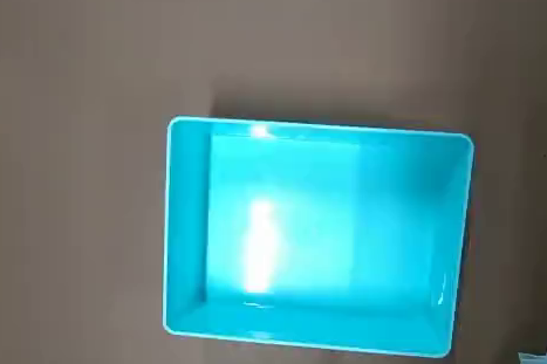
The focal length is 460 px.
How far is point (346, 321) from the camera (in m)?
0.574
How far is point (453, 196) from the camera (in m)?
0.518
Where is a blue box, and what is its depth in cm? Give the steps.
Pixel: (313, 335)
Opposite edges: (165, 225), (464, 247)
Apparent size = sqrt((464 - 165)**2 + (247 - 225)**2) = 300 px
Real size ~ 32.9 cm
Depth = focal length * real size / apparent size = 460 * 32.9 / 300 = 50.4 cm
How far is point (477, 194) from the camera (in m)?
0.571
